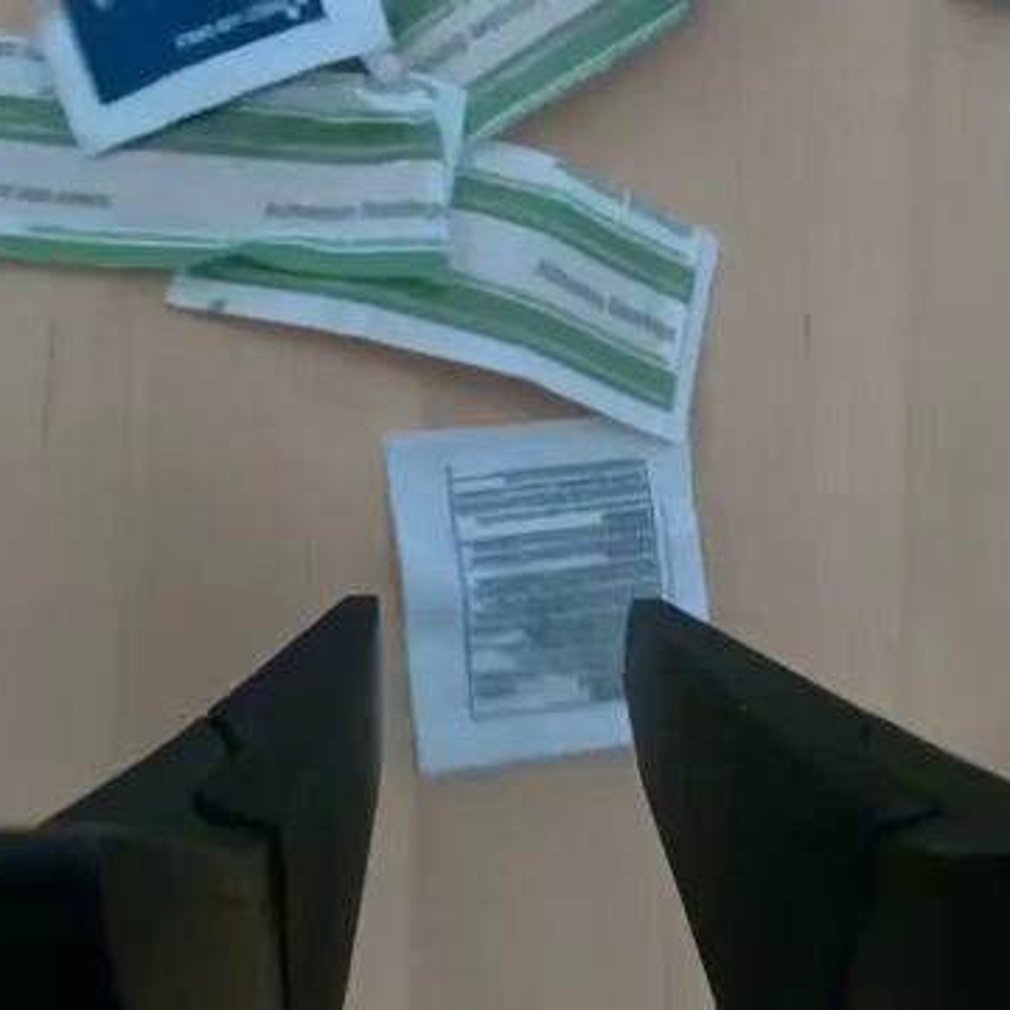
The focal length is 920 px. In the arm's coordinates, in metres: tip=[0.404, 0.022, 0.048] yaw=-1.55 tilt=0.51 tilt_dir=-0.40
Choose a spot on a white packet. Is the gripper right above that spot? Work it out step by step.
White packet: pixel (568, 304)
Going straight down, the gripper lands at: (424, 645)
Offset right in the image ≈ 0.022 m
Offset up in the image ≈ 0.056 m
Image right, in the arm's axes = (cos(yaw), sin(yaw)) = (cos(-1.55), sin(-1.55)) = (0.021, -1.000)
Image up, in the arm's axes = (-sin(yaw), cos(yaw)) = (1.000, 0.021)
Move = offset right * image right + offset up * image up = 0.022 * (0.021, -1.000) + 0.056 * (1.000, 0.021) = (0.056, -0.021) m
New position = tip + move = (0.404, 0.022) + (0.056, -0.021) = (0.460, 0.001) m
Distance to move = sqrt(0.056^2 + (-0.021)^2) = 0.060 m
Lined up (within 0.02 m)? 0.060 >= 0.02, so no
